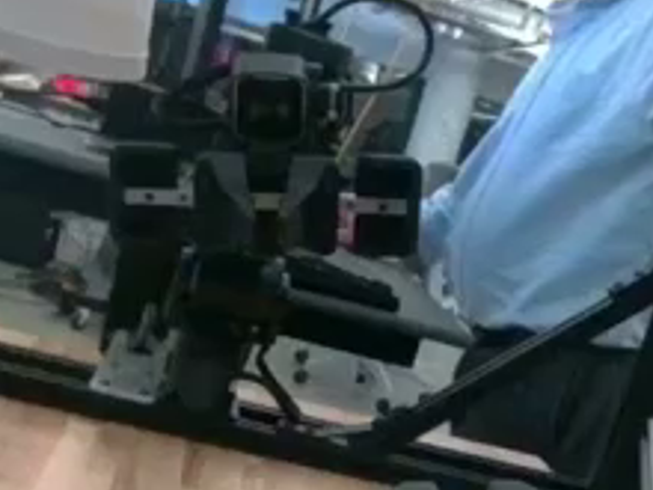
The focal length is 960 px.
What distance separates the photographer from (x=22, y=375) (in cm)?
73.3

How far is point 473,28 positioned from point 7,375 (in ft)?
15.597

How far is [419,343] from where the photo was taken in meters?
1.155

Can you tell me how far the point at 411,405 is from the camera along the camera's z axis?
2.549 ft

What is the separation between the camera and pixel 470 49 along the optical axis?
520.5 cm

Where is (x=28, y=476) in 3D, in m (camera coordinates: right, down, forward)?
(-0.187, 0.146, 0.602)

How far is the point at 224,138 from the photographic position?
2.004ft

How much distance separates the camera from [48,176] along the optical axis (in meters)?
1.210

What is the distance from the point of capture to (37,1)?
1.715 ft

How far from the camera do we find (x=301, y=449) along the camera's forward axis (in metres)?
0.748

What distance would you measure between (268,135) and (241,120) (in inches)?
0.72

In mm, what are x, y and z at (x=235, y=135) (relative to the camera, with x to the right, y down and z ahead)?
(-54, -65, 603)

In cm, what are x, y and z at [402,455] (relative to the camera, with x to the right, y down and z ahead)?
(6.3, 17.3, 77.4)

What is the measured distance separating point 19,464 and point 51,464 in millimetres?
21

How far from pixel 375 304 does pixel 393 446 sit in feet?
1.342

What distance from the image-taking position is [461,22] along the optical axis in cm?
521.9
